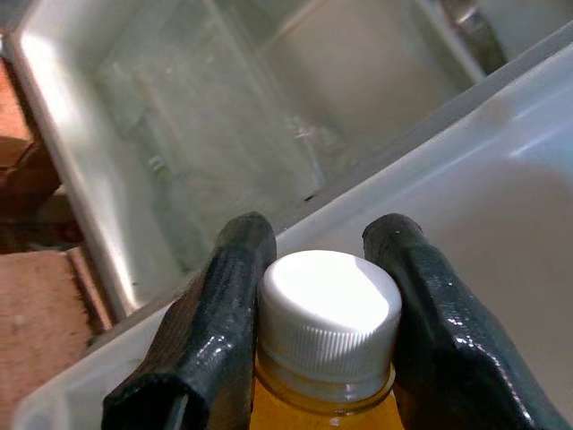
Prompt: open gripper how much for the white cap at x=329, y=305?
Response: 2.5 centimetres

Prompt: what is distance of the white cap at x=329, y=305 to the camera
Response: 6.5 centimetres

